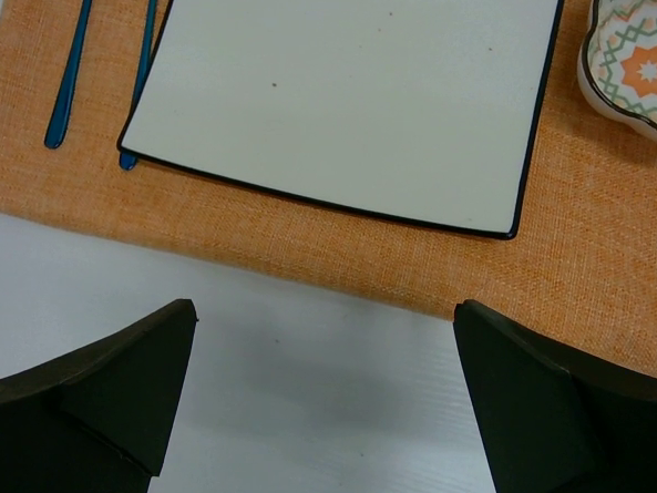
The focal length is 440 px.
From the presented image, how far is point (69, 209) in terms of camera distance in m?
0.25

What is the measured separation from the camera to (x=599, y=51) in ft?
0.74

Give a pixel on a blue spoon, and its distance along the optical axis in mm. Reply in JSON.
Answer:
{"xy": [69, 65], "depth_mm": 272}

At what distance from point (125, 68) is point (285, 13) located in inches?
4.11

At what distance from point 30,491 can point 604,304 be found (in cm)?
23.4

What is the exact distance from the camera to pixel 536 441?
92 millimetres

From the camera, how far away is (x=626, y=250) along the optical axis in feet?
0.72

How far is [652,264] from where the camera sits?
0.22 meters

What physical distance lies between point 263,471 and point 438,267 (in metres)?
0.15

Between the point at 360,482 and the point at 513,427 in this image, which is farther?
the point at 360,482

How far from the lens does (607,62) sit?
23.0 centimetres

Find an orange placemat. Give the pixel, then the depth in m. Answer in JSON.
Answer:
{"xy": [300, 230], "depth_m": 0.234}

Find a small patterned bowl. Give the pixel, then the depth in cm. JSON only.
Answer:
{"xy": [639, 65], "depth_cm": 22.9}

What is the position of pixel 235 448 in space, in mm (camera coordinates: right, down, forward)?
(-53, 114, 246)

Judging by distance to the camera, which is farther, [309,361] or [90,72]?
[90,72]

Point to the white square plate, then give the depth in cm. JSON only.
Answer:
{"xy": [346, 75], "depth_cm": 24.4}

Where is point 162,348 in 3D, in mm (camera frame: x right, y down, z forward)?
(-46, 28, 121)

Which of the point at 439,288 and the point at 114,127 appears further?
the point at 114,127

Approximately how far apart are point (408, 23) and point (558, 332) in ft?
0.60

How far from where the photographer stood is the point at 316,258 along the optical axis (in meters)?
0.23

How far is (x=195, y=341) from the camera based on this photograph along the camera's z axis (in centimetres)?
25.5
